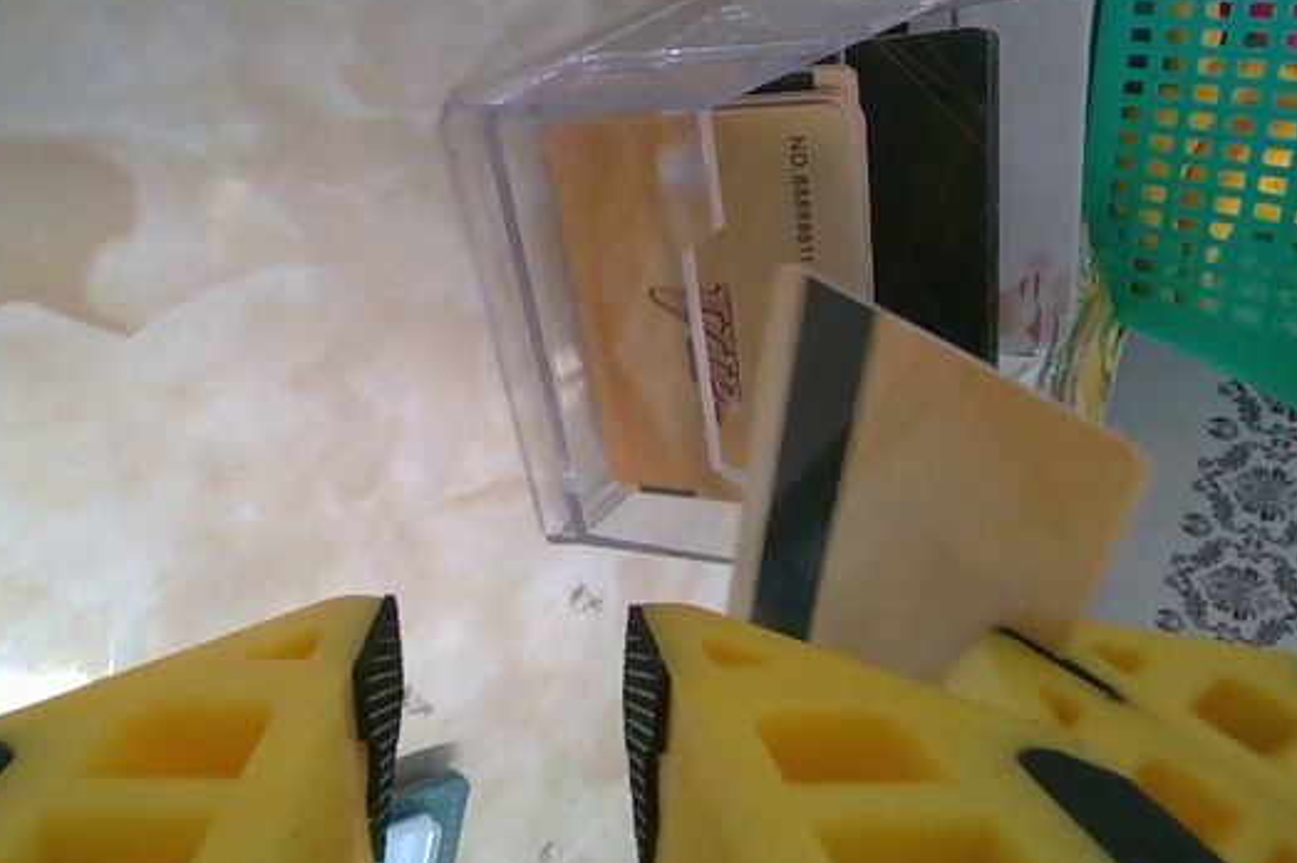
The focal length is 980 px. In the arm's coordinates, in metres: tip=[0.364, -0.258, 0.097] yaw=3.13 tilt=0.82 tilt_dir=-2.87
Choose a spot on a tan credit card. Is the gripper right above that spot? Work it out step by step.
Tan credit card: at (946, 507)
Going straight down, the gripper lands at: (132, 421)
Offset right in the image: about 0.067 m
Offset up in the image: about -0.003 m
Image right, in the arm's axes = (cos(yaw), sin(yaw)) = (cos(3.13), sin(3.13)) = (-1.000, 0.012)
Image up, in the arm's axes = (-sin(yaw), cos(yaw)) = (-0.012, -1.000)
Move = offset right * image right + offset up * image up = 0.067 * (-1.000, 0.012) + (-0.003) * (-0.012, -1.000) = (-0.067, 0.004) m
Goal = tip + move = (0.364, -0.258) + (-0.067, 0.004) = (0.297, -0.254) m
Distance to move = sqrt((-0.067)^2 + 0.004^2) = 0.067 m
Lined up (within 0.02 m)? 0.067 >= 0.02, so no
